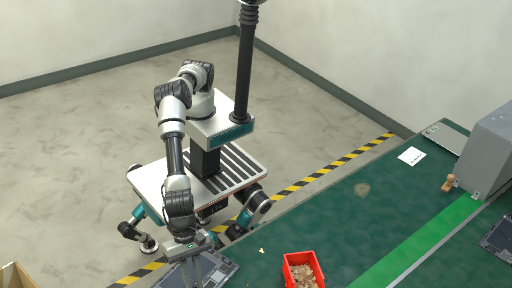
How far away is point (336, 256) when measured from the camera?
1592 mm

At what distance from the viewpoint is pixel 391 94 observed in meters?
3.42

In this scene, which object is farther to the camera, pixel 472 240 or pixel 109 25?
pixel 109 25

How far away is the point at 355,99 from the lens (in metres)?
3.69

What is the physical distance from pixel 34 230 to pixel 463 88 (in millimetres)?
2678

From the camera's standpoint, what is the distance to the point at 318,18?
3.71 m

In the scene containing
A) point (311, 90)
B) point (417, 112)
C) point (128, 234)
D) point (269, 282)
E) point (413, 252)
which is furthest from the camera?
point (311, 90)

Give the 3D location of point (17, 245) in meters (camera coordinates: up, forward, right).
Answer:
(-0.522, 2.403, -1.227)

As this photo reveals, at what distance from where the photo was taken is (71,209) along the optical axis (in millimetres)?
2628

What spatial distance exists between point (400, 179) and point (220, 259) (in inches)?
33.87

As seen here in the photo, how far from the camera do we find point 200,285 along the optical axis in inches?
52.97

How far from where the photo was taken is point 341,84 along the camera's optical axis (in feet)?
12.35

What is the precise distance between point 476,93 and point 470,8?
0.52 metres

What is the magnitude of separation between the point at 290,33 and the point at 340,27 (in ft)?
1.85

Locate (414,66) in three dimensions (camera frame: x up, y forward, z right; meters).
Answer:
(0.530, 3.195, 1.084)

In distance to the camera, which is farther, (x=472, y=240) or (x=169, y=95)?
(x=472, y=240)

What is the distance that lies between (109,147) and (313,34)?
6.075 ft

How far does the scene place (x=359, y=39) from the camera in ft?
11.39

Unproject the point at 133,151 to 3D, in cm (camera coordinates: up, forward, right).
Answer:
(-4.9, 307.1, -80.5)

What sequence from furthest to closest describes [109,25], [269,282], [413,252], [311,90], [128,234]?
[311,90], [109,25], [128,234], [413,252], [269,282]

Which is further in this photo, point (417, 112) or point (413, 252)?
point (417, 112)

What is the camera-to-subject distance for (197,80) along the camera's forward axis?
162.7 centimetres

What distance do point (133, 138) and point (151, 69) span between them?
948 mm
